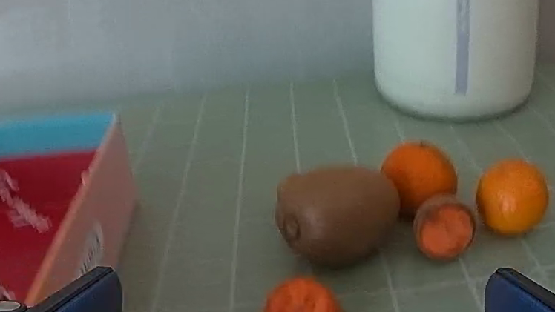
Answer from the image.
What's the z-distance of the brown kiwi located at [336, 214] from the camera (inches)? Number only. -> 9.8
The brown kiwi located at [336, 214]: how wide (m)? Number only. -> 0.059
